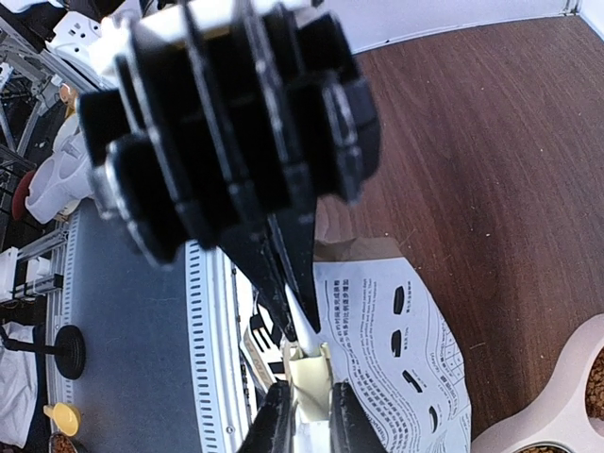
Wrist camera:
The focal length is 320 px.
I want to know how far the spot at (113, 439) is from the camera. Give it in centimeters. Number only.
39.7

Between the spot at (377, 283) and the spot at (217, 281), which is at greater depth?
spot at (217, 281)

Camera distance of the spot at (237, 245)? Give it in centimeters. Number only.
11.2

Say the depth of the spot at (140, 304). Give it in centimeters. Number only.
46.6

Please report how much more distance separates the camera from the spot at (32, 287) than from the spot at (472, 394). Give it in centimeters. Number only.
28.5

Calculate the distance from the spot at (140, 304) to the spot at (377, 283). Give it in centimeters. Number only.
44.1

